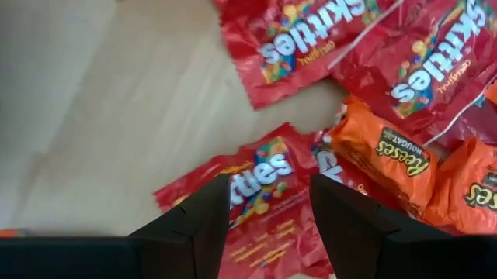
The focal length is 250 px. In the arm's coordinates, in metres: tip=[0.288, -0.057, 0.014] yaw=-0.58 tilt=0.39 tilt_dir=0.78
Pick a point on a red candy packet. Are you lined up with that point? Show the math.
Red candy packet: pixel (289, 36)
Where the gripper would land: (270, 183)
Gap right in the picture ≈ 0.012 m
Gap up in the picture ≈ 0.073 m
Picture right, in the arm's axes = (cos(yaw), sin(yaw)) = (cos(-0.58), sin(-0.58)) = (0.836, -0.548)
Picture up, in the arm's axes = (-sin(yaw), cos(yaw)) = (0.548, 0.836)
Move = gap right * picture right + gap up * picture up = 0.012 * (0.836, -0.548) + 0.073 * (0.548, 0.836) = (0.050, 0.054) m
Target = tip + move = (0.288, -0.057) + (0.050, 0.054) = (0.338, -0.003) m
Distance to move = sqrt(0.050^2 + 0.054^2) = 0.074 m
Lined up (within 0.02 m)? 0.074 >= 0.02, so no
